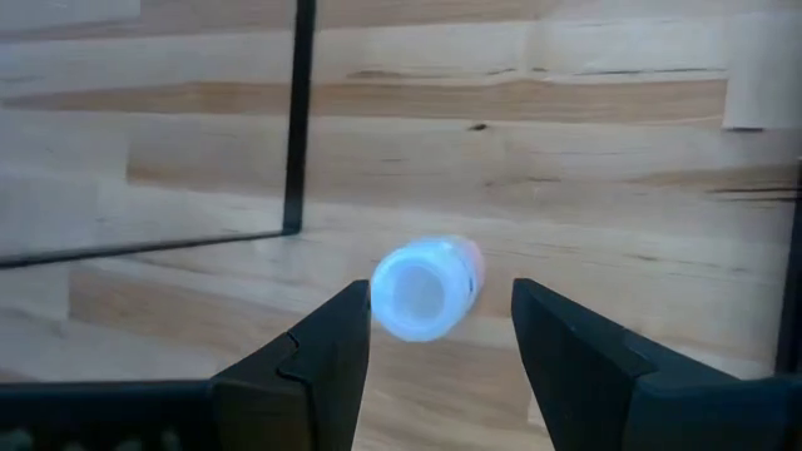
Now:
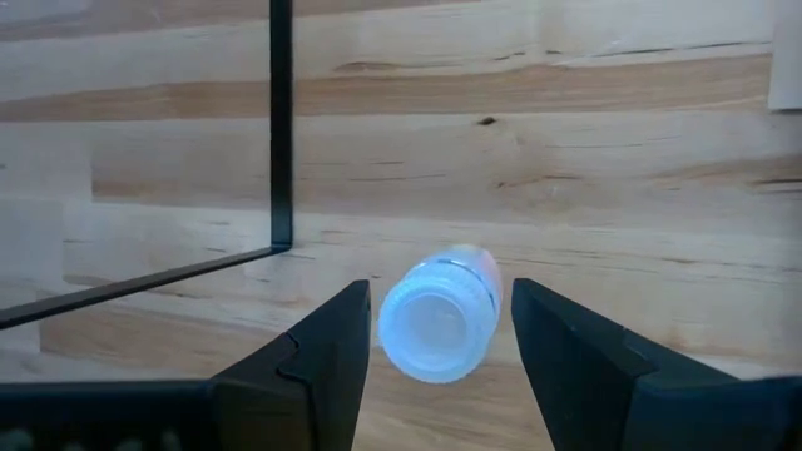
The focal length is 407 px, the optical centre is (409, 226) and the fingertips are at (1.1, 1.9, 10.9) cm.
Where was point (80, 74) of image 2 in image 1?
[125, 71]
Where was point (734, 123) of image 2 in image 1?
[693, 138]
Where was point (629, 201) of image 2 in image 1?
[601, 202]
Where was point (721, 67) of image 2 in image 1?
[683, 89]
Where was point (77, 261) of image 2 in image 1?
[107, 238]
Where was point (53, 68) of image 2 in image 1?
[102, 64]
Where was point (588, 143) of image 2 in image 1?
[566, 150]
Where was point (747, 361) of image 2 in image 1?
[705, 351]
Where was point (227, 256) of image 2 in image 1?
[239, 233]
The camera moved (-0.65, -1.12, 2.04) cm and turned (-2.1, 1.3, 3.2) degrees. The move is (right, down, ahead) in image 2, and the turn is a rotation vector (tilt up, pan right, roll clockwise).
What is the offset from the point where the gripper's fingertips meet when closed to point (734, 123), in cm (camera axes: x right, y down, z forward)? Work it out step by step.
Match in image 1: (693, 138)
Lens distortion: small
With the camera's turn undone = (693, 138) rotated by (2.1, -1.3, -3.2) degrees = (676, 108)
Disparity in x = 676 − 734 = -58 px
Pixels from centre = 676 − 409 = 267 px
Depth = (focal length × move right − pixels from centre × move ahead) / disparity = (407 × (-0.65) − 267 × 2.04) / (-58) = (-264.55 − 544.68) / (-58) = -809.23 / (-58) = 14.0 cm
Right of the camera = (x − centre x) × depth / focal length = (734 − 409) × 14.0 / 407 = 11.2 cm
Down from the camera = (y − centre y) × depth / focal length = (123 − 226) × 14.0 / 407 = -3.5 cm
Offset = (right, down, depth) − fingertips = (11.2, -3.5, 14.0) − (1.1, 1.9, 10.9) = (10.1, -5.4, 3.1) cm
Between the fingers? no
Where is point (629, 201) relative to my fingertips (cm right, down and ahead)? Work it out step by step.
Match in image 1: (601, 202)
Lens distortion: small
With the camera's turn undone = (601, 202) rotated by (2.1, -1.3, -3.2) degrees = (588, 177)
Disparity in x = 588 − 629 = -41 px
Pixels from centre = 588 − 409 = 179 px
Depth = (focal length × move right − pixels from centre × move ahead) / disparity = (407 × (-0.65) − 179 × 2.04) / (-41) = (-264.55 − 365.16) / (-41) = -629.71 / (-41) = 15.4 cm
Right of the camera = (x − centre x) × depth / focal length = (629 − 409) × 15.4 / 407 = 8.3 cm
Down from the camera = (y − centre y) × depth / focal length = (201 − 226) × 15.4 / 407 = -0.9 cm
Offset = (right, down, depth) − fingertips = (8.3, -0.9, 15.4) − (1.1, 1.9, 10.9) = (7.2, -2.8, 4.5) cm
Between the fingers? no
